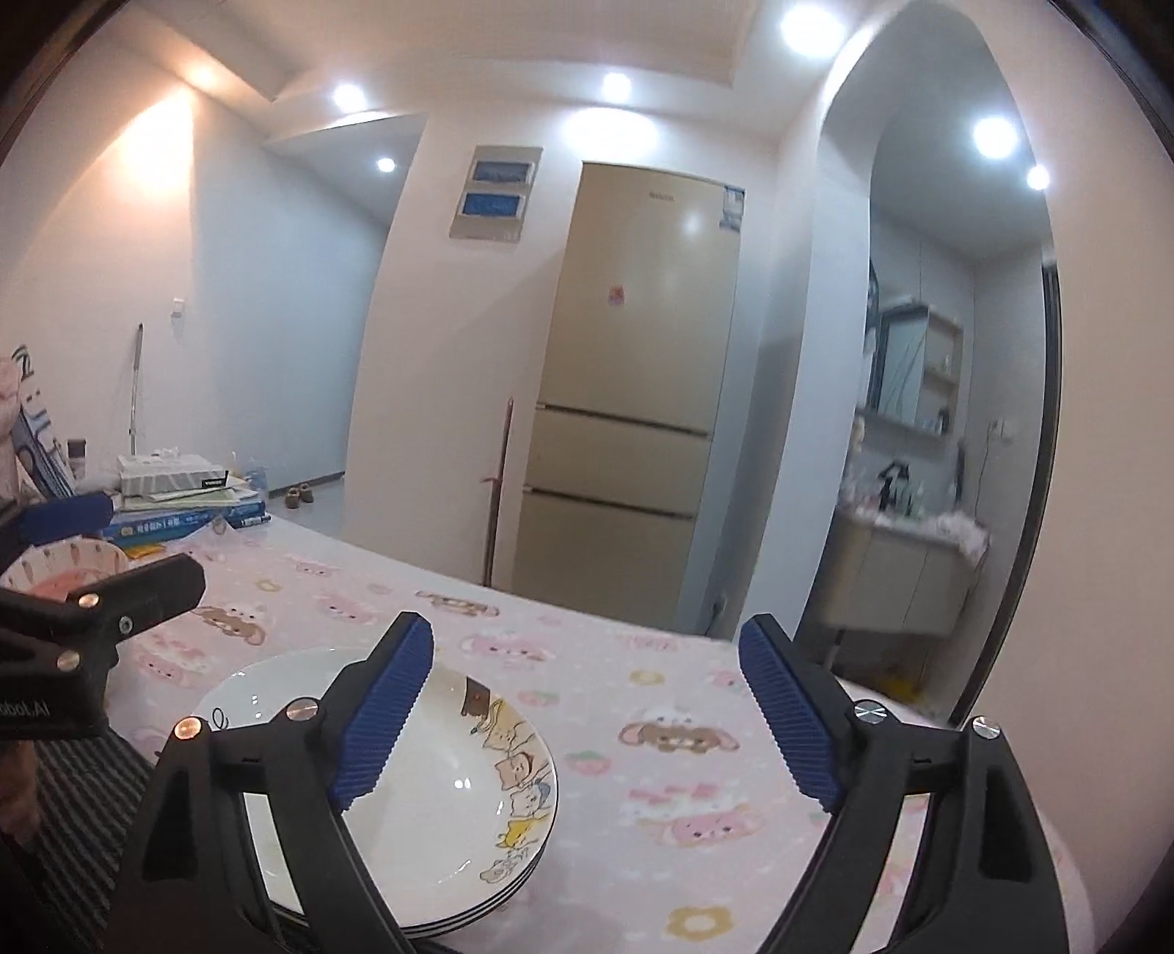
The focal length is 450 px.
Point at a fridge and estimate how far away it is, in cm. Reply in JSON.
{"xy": [633, 365], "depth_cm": 124.5}
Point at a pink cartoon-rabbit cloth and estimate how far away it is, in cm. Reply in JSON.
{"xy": [682, 839], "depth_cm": 21.1}
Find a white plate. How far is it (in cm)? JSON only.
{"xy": [454, 823], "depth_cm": 19.1}
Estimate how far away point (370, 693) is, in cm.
7.4
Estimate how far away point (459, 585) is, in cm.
53.7
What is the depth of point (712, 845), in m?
0.207
